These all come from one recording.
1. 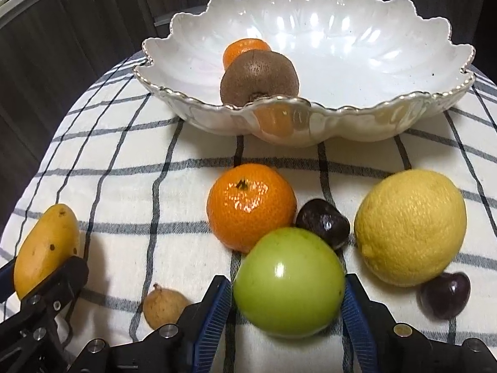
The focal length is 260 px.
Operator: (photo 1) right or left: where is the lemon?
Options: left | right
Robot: right
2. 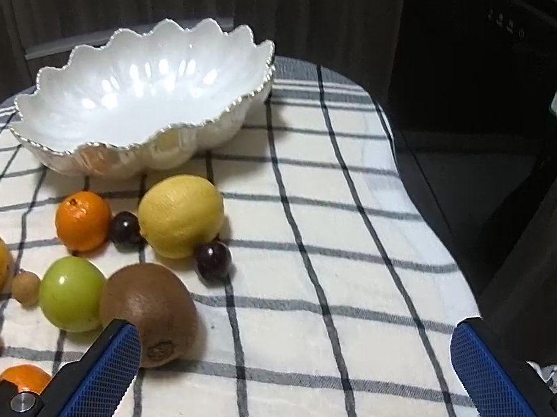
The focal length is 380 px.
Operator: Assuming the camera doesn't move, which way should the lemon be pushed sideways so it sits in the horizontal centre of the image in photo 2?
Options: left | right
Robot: right
